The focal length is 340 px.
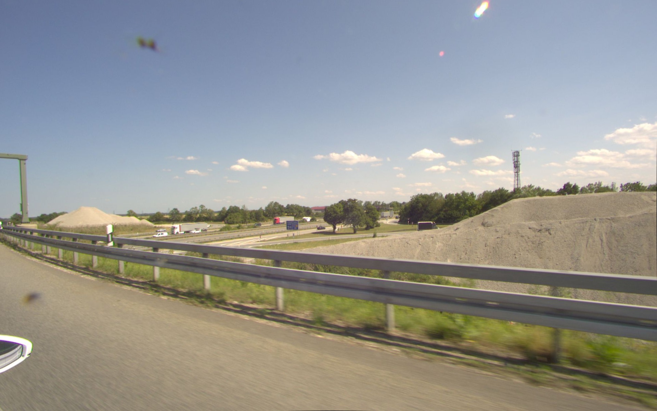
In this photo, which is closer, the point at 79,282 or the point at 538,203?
the point at 79,282

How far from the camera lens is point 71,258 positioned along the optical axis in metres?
12.2

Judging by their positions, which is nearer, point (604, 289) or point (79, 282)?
point (79, 282)

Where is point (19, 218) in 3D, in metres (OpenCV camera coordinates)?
(-26.29, 0.50, 28.51)

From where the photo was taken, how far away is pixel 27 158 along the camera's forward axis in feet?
108

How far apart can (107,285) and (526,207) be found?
1755 inches

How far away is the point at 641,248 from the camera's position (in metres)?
25.8

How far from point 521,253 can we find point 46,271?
33288mm

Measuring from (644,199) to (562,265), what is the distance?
56.2 feet

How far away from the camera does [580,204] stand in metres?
37.7

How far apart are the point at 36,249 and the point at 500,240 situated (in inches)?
1395

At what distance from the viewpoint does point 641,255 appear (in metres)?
25.3

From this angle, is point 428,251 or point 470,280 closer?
point 470,280

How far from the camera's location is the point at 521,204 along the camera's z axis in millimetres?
41971

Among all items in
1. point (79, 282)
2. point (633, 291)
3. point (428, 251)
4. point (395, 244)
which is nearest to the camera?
point (79, 282)

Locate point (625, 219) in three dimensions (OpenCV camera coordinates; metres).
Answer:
(25.37, 0.62, 28.71)

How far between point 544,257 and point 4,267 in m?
34.5

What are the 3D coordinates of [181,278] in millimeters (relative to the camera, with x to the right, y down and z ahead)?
(-3548, 1537, 8102)

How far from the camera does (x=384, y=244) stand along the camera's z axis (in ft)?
134

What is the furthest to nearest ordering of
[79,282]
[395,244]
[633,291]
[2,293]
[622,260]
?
[395,244] > [622,260] > [633,291] > [79,282] > [2,293]

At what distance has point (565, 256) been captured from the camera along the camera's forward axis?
28.6 m

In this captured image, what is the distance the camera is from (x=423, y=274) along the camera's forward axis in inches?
1273

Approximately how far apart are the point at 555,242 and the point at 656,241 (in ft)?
21.1
